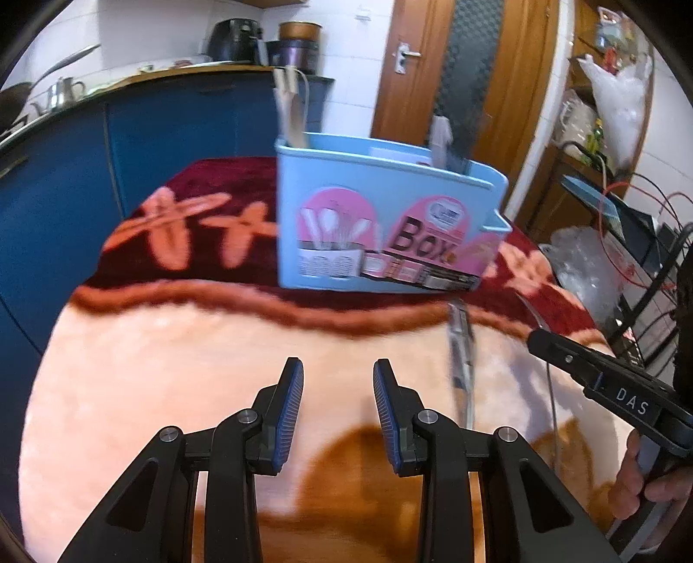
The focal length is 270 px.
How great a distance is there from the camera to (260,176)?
1.139ft

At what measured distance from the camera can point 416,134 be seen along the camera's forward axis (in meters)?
1.153

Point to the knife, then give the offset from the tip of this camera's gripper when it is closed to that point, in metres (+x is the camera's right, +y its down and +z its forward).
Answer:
(459, 347), offset (0.085, 0.001, 0.046)

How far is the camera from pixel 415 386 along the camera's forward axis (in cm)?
15.3

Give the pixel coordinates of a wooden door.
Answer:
(468,74)

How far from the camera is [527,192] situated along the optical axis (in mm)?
1068

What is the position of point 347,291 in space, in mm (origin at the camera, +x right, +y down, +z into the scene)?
(5, -4, 206)

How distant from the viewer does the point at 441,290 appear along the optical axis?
0.222 meters

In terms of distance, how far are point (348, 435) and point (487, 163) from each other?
149.8cm

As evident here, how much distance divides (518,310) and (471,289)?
0.176ft

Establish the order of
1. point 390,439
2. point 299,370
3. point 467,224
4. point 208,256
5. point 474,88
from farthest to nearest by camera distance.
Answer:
point 474,88 → point 208,256 → point 467,224 → point 299,370 → point 390,439

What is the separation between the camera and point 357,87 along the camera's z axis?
112.2 centimetres

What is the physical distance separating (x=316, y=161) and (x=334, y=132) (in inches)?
58.85

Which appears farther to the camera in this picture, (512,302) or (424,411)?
(512,302)

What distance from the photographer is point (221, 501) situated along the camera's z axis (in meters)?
0.045

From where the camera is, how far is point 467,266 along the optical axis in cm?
20.7

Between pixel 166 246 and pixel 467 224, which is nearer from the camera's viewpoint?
pixel 467 224

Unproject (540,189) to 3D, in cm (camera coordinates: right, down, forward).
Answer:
(94.5, -50.5, 92.7)

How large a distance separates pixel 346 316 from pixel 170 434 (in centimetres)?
13.7
